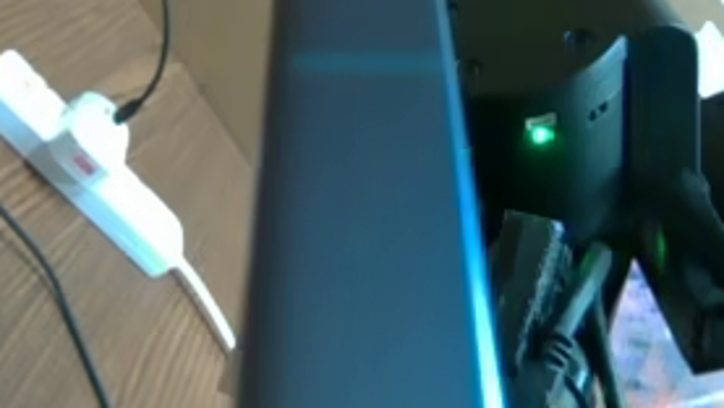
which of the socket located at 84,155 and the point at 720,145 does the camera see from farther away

the socket located at 84,155

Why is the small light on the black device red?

It's green, not red.

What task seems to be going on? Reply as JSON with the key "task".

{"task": "unclear, possibly handling cables or plugs near an electronic device"}

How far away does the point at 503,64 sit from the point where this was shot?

209 millimetres

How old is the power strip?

I can't tell its age from a photo.

